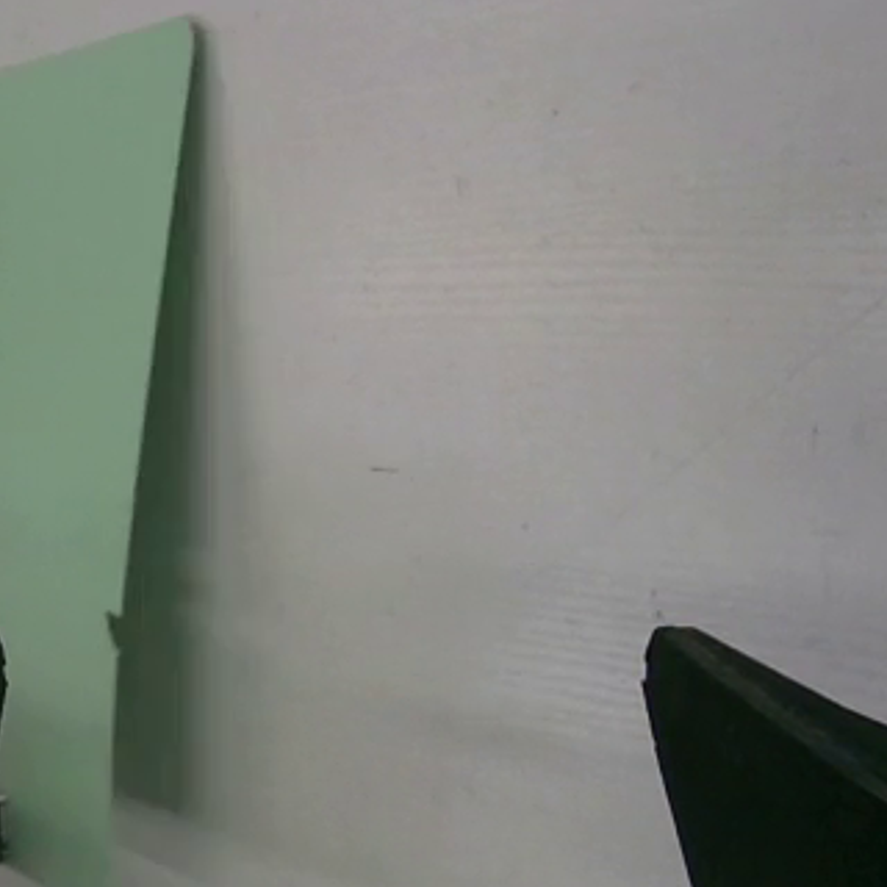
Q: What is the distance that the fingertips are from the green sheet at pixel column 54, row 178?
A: The green sheet at pixel column 54, row 178 sits 31.8 centimetres from the gripper's fingertips.
